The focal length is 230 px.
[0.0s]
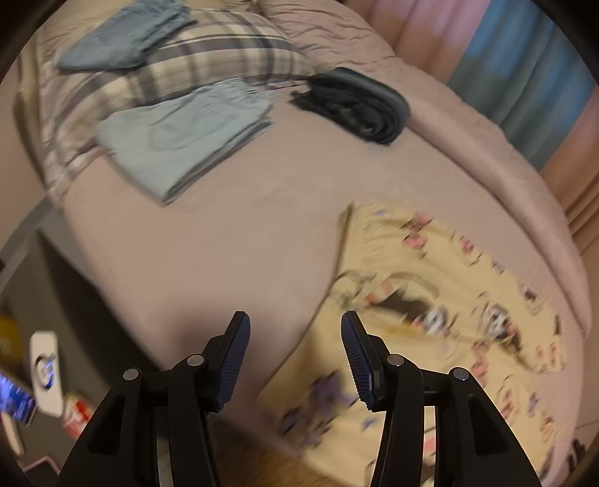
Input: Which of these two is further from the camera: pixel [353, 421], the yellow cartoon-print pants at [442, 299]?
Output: The yellow cartoon-print pants at [442, 299]
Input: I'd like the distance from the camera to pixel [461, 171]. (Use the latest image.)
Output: 450 mm
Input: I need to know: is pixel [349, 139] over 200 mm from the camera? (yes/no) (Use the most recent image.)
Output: Yes
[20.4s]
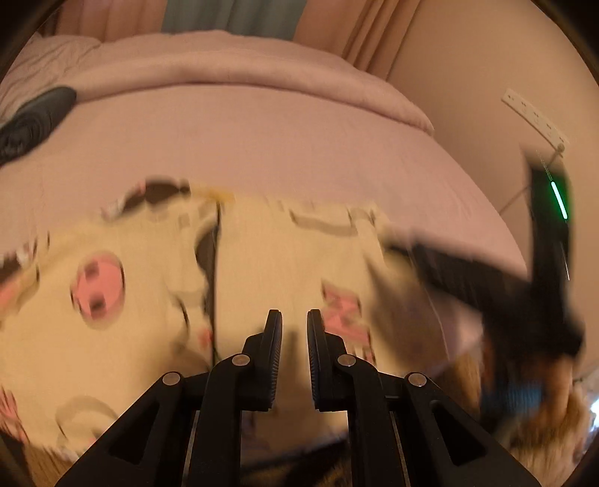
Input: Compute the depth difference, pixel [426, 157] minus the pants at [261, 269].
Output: 319 mm
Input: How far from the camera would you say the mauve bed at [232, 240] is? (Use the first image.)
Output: 208 mm
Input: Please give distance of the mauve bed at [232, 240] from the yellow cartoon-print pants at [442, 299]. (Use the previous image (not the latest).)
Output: 231 mm
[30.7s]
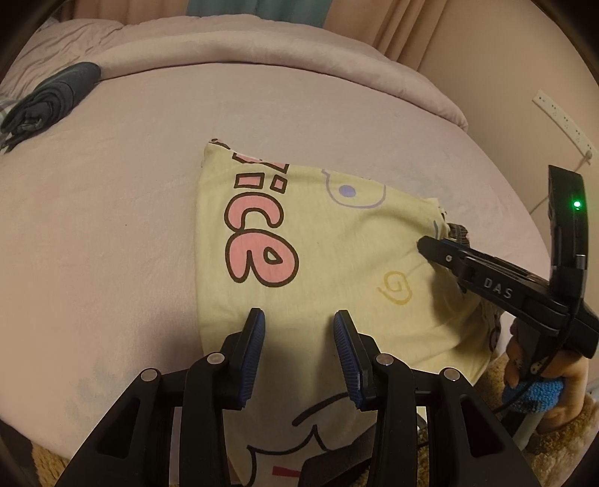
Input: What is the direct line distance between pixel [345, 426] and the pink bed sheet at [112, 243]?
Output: 187 mm
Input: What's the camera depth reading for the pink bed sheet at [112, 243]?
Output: 123 mm
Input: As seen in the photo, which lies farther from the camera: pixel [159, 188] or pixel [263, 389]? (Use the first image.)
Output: Pixel [159, 188]
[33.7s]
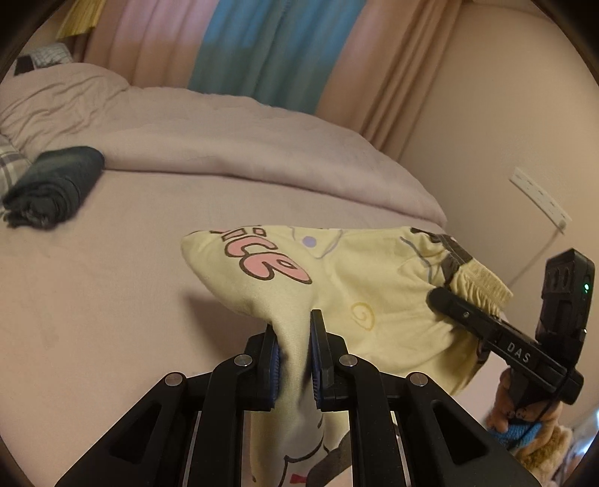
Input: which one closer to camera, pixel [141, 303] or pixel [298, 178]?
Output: Pixel [141, 303]
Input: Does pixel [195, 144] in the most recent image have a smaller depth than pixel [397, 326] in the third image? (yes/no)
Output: No
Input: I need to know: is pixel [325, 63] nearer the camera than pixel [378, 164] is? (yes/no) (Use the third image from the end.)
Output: No
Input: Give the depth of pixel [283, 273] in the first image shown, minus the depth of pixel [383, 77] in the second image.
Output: -923 mm
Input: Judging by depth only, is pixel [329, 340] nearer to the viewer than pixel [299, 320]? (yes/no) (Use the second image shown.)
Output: Yes
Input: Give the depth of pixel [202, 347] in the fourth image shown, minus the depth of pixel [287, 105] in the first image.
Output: -148 mm
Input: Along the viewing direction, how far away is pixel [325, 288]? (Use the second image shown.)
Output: 175 mm
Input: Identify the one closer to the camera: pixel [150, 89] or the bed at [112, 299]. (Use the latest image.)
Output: The bed at [112, 299]
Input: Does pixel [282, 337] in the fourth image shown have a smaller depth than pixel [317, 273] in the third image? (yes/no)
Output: Yes
